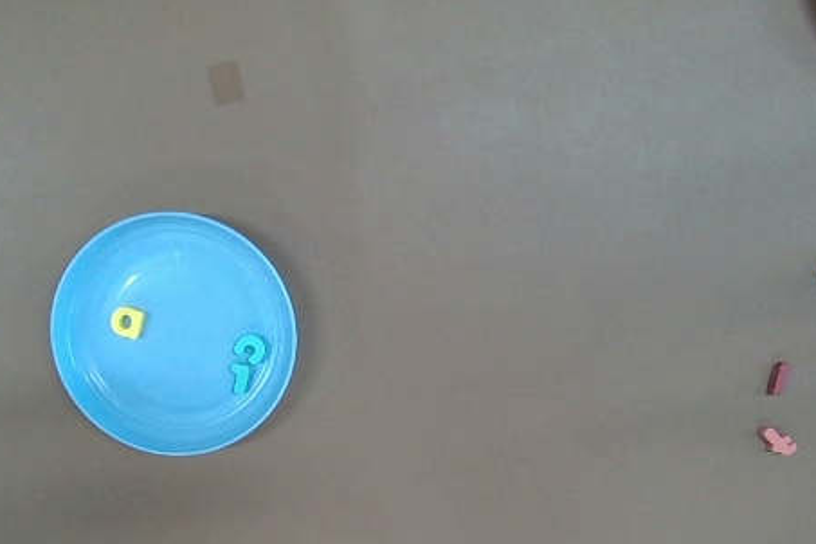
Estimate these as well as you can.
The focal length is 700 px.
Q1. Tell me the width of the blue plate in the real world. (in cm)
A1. Maybe 19.6 cm.

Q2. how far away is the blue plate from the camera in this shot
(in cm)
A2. The depth is 57.4 cm.

